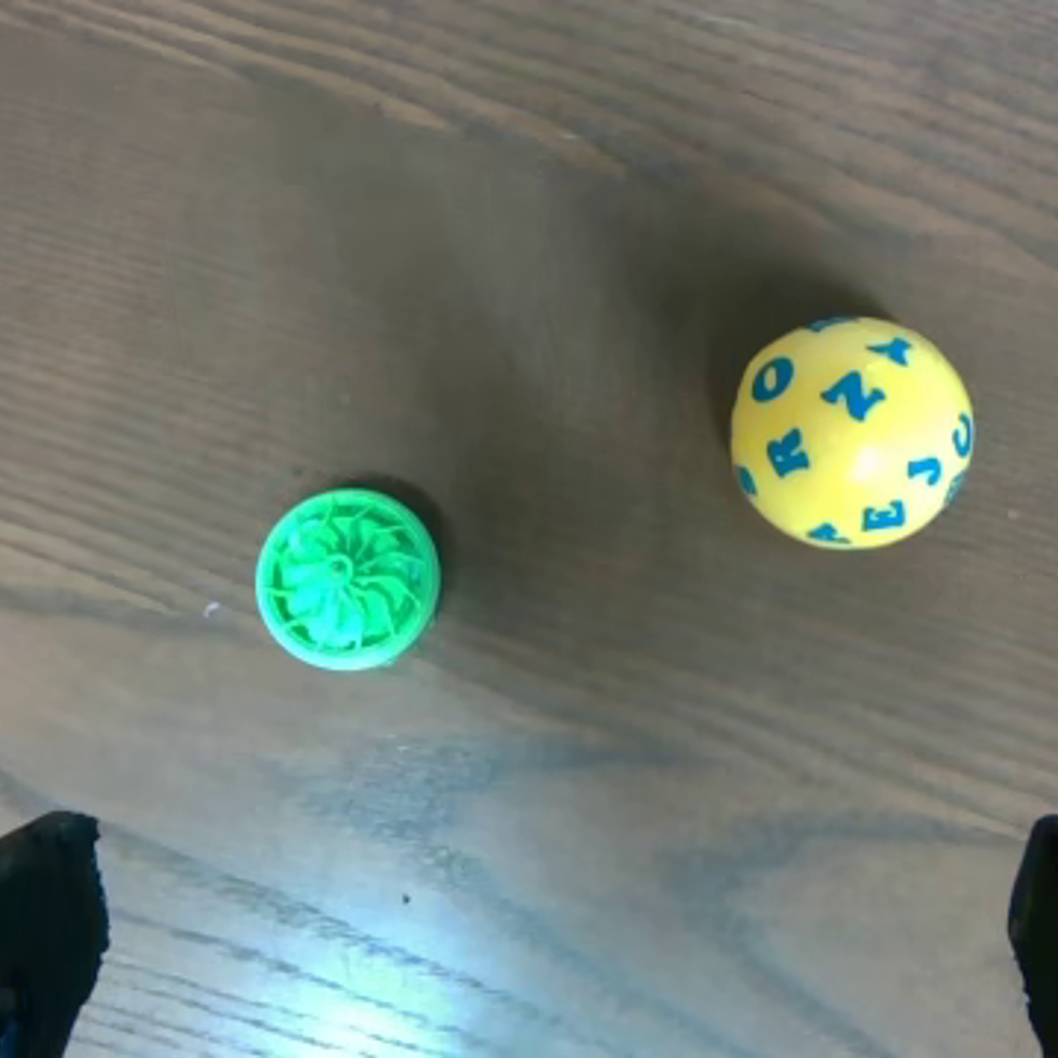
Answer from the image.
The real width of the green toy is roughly 5.1 centimetres.
